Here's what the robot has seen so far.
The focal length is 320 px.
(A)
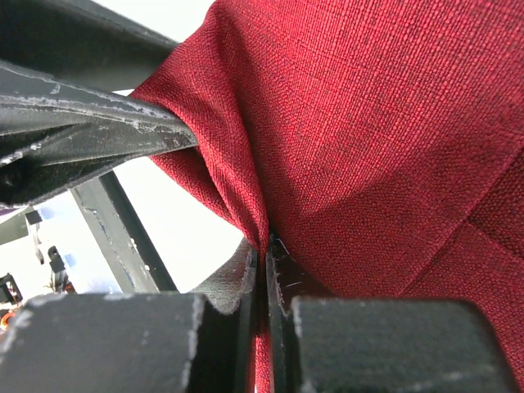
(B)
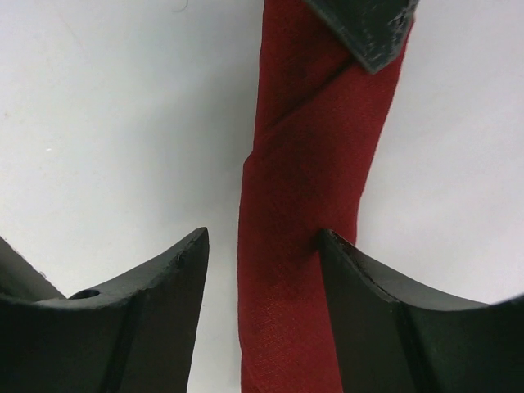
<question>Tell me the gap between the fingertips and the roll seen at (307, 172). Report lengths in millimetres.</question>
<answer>36 mm</answer>
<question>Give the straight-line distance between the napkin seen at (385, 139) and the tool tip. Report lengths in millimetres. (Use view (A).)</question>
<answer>75 mm</answer>
